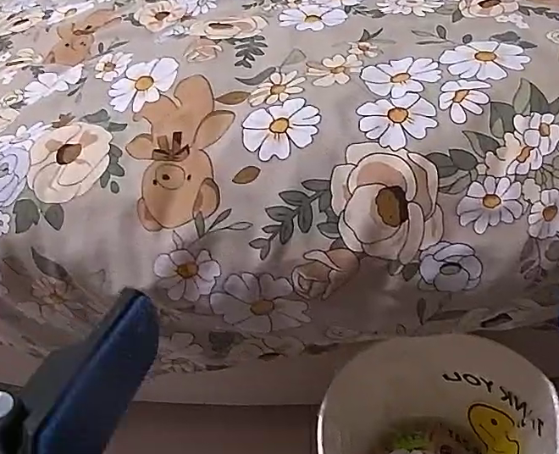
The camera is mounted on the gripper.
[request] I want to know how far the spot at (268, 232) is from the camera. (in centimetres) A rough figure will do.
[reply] 39 cm.
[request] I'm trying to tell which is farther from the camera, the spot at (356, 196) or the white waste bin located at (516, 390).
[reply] The white waste bin located at (516, 390).
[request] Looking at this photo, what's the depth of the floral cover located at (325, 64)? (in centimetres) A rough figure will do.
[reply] 47 cm.
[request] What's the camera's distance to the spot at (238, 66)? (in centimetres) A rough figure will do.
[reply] 49 cm.
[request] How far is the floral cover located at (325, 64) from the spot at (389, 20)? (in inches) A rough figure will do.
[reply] 5 in.
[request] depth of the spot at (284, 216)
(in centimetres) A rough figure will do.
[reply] 39 cm.
